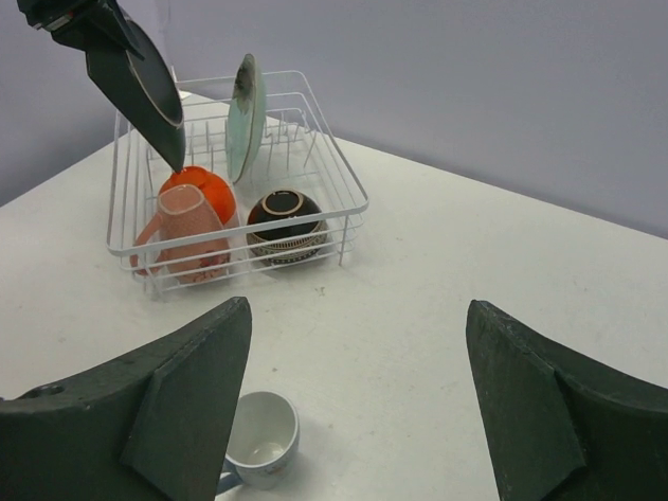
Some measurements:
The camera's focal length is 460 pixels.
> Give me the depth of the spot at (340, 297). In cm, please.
60.9 cm.
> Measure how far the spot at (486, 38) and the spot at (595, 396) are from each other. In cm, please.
69.6 cm.
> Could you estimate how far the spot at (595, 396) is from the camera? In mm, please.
67 mm.
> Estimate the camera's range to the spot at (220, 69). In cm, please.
94.6 cm.
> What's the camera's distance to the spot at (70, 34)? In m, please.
0.442 m.
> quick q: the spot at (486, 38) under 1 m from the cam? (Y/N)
Y.
